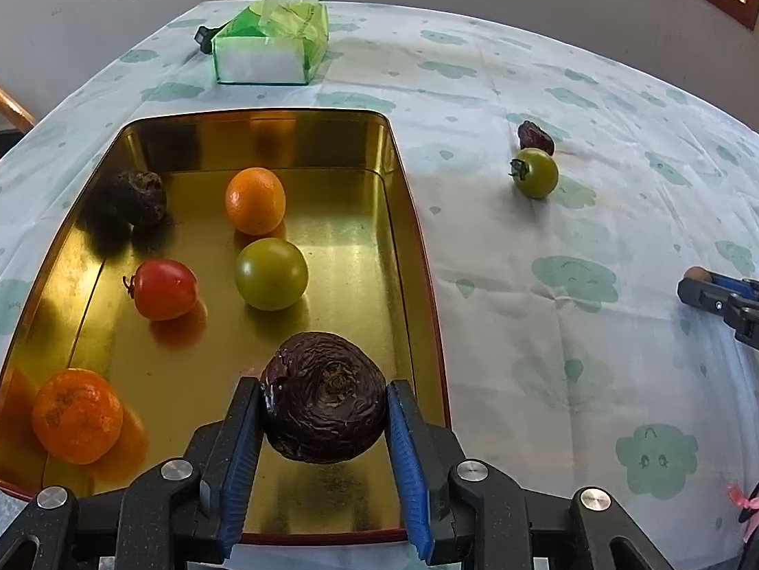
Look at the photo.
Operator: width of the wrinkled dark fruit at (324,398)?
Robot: About 3.3 cm, judging by the image.
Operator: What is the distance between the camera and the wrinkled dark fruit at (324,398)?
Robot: I'd say 10.7 cm.
